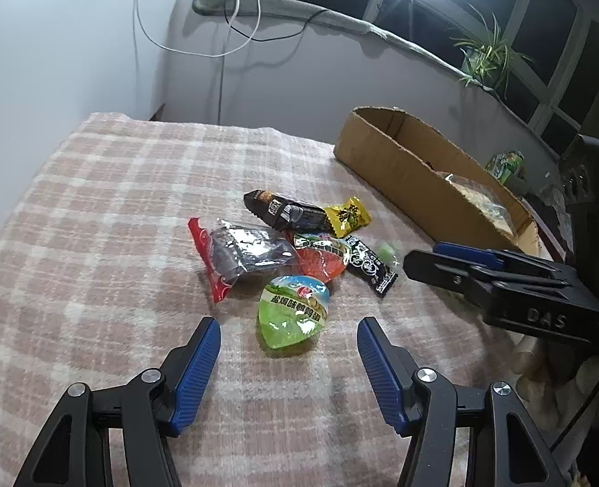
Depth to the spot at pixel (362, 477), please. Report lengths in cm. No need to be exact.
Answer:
approximately 10 cm
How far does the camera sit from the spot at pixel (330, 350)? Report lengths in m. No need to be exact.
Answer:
approximately 0.15 m
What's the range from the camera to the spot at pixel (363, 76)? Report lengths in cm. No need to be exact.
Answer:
approximately 61 cm
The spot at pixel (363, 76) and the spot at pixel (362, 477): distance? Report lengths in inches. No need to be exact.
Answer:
approximately 30 in
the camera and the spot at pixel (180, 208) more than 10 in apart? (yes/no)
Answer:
no
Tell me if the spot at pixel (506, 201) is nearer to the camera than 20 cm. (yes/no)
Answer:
no
